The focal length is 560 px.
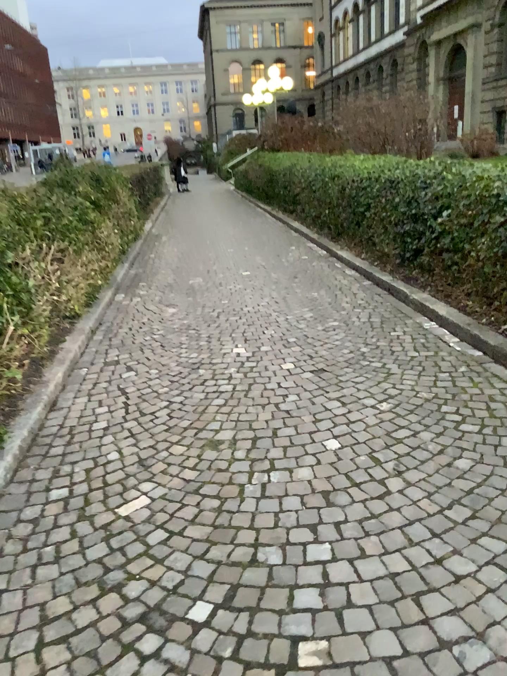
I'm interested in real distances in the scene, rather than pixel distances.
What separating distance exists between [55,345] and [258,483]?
8.93 ft

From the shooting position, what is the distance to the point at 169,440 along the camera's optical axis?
3.10 meters

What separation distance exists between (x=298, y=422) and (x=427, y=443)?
0.71 meters

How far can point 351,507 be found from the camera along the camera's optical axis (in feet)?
7.76

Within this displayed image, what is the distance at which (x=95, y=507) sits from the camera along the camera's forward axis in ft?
8.32

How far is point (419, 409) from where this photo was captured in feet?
10.4

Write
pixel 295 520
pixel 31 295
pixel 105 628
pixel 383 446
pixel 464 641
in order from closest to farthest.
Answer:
1. pixel 464 641
2. pixel 105 628
3. pixel 295 520
4. pixel 383 446
5. pixel 31 295

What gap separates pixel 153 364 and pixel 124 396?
0.58 metres

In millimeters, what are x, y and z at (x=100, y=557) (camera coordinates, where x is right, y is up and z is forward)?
(-597, -891, 2193)

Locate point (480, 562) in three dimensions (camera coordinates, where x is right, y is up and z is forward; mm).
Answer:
(815, -828, 1993)

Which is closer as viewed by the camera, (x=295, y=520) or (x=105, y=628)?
(x=105, y=628)

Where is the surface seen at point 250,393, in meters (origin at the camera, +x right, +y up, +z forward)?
(-0.01, -0.41, 3.62)

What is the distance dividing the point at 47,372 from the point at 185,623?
272 cm

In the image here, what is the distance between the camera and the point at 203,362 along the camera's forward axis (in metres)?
4.25

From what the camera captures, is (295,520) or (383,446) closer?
(295,520)

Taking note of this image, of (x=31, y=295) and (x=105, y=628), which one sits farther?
(x=31, y=295)

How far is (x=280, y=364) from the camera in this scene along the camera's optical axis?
13.3 ft

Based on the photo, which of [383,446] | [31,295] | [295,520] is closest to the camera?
[295,520]

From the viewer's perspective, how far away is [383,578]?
1959 millimetres

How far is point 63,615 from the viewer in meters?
1.92

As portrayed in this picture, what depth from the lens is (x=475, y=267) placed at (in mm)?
4789

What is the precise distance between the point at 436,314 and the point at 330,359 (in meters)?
1.47

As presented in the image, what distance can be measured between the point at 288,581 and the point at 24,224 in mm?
3470
